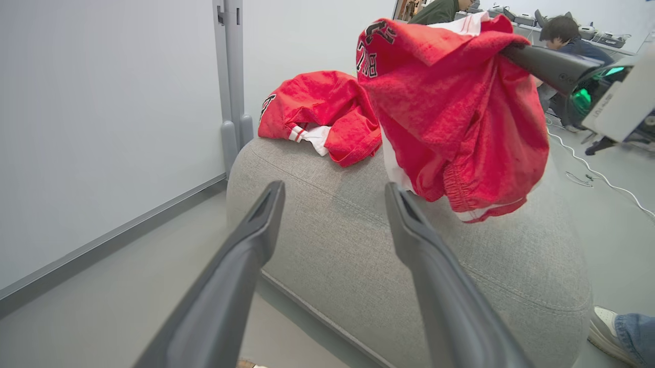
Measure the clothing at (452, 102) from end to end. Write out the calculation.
Real size ≈ 18.8 cm
Edges: (435, 24), (478, 221)
Size in the image = √((478 − 435)² + (221 − 24)²) = 202 px
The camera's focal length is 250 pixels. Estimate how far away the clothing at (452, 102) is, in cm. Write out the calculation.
Depth = focal length × real size / size in the image = 250 × 18.8 / 202 = 23.3 cm
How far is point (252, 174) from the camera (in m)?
0.394
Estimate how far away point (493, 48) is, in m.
0.198
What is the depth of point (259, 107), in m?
0.755
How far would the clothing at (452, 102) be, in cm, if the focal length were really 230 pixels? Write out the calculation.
Depth = focal length × real size / size in the image = 230 × 18.8 / 202 = 21.4 cm
